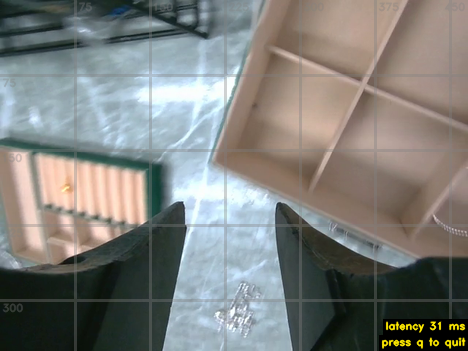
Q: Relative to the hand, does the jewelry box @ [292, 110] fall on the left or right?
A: right
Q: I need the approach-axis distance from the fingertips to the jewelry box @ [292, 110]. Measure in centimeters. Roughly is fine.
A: 11
